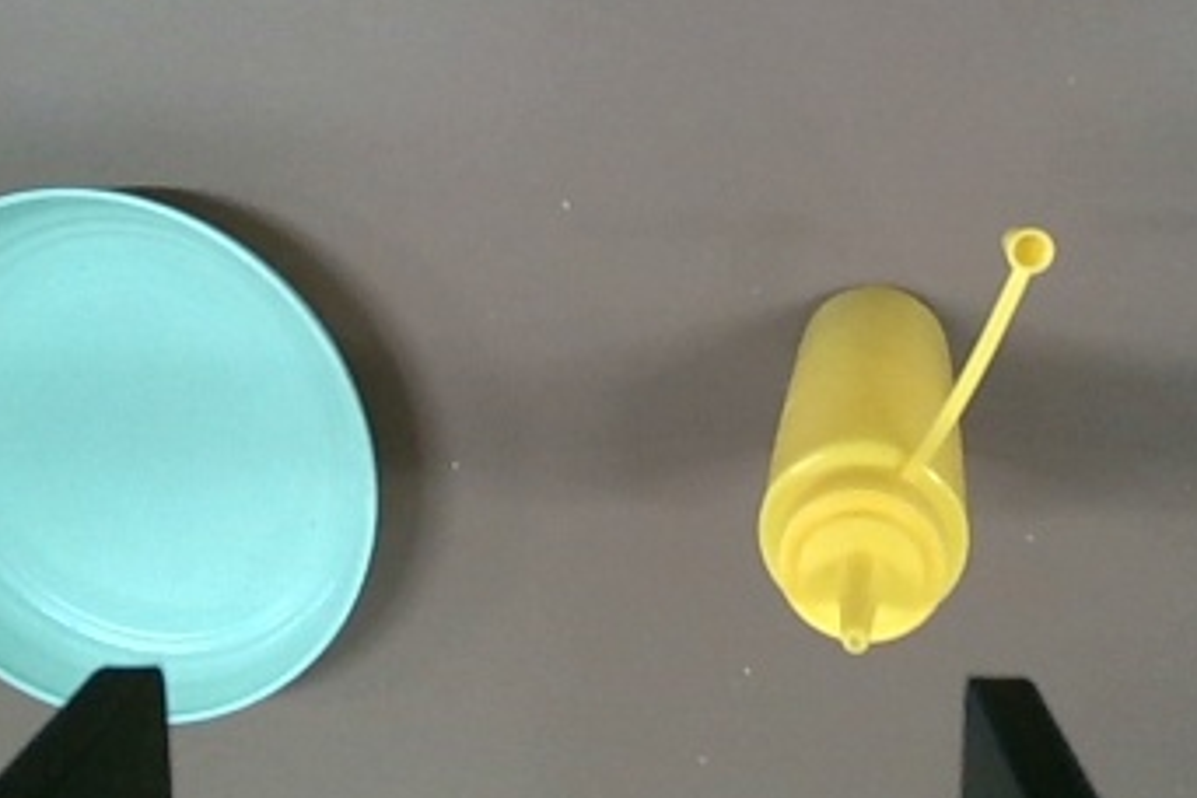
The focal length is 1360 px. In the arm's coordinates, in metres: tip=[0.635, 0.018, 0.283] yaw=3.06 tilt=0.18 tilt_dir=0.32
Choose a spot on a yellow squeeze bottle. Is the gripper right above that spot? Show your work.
Yellow squeeze bottle: at (862, 519)
Spot straight below the gripper: (767, 234)
Offset right in the image ≈ 0.033 m
Offset up in the image ≈ -0.032 m
Image right, in the arm's axes = (cos(yaw), sin(yaw)) = (cos(3.06), sin(3.06)) = (-0.997, 0.082)
Image up, in the arm's axes = (-sin(yaw), cos(yaw)) = (-0.082, -0.997)
Move = offset right × image right + offset up × image up = 0.033 × (-0.997, 0.082) + (-0.032) × (-0.082, -0.997) = (-0.030, 0.035) m
Goal = tip + move = (0.635, 0.018) + (-0.030, 0.035) = (0.605, 0.053) m
Length of the move = √((-0.030)² + 0.035²) = 0.046 m
Lined up (within 0.02 m)? 0.046 ≥ 0.02, so no
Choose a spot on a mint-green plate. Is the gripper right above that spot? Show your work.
Mint-green plate: at (110, 435)
Spot straight below the gripper: (767, 234)
Offset right in the image ≈ -0.237 m
Offset up in the image ≈ -0.078 m
Image right, in the arm's axes = (cos(yaw), sin(yaw)) = (cos(3.06), sin(3.06)) = (-0.997, 0.082)
Image up, in the arm's axes = (-sin(yaw), cos(yaw)) = (-0.082, -0.997)
Move = offset right × image right + offset up × image up = -0.237 × (-0.997, 0.082) + (-0.078) × (-0.082, -0.997) = (0.243, 0.058) m
Goal = tip + move = (0.635, 0.018) + (0.243, 0.058) = (0.878, 0.076) m
Length of the move = √(0.243² + 0.058²) = 0.250 m
Lined up (within 0.02 m)? 0.250 ≥ 0.02, so no
